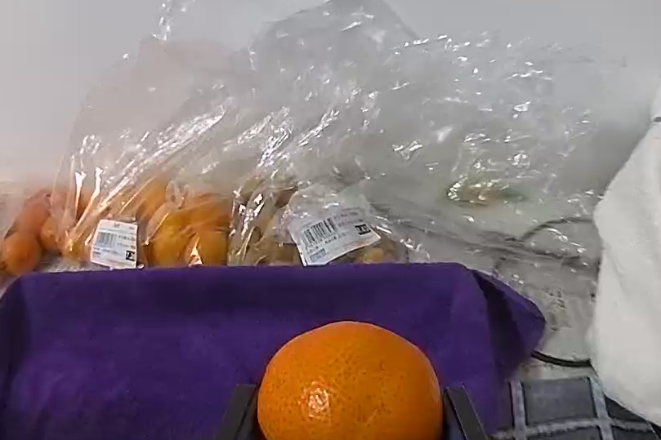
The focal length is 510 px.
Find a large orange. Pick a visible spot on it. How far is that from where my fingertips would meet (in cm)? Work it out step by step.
Where the fingertips would meet: pixel (354, 410), depth ≈ 12.9 cm
Large orange: pixel (350, 421), depth ≈ 9.9 cm
Forward = object depth − fingertip depth = 9.9 − 12.9 = -3.0 cm
Right of the fingertips ≈ -0.1 cm
Down from the fingertips ≈ -0.6 cm
Distance = √(forward² + right² + down²) = √((-3.0)² + (-0.1)² + (-0.6)²) = 3.1 cm
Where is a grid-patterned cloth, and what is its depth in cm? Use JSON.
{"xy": [569, 424], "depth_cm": 22.3}
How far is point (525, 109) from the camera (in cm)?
31.1
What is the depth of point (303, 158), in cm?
35.2
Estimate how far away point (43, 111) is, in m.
0.41
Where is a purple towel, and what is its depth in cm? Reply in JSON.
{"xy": [87, 377], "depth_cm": 28.8}
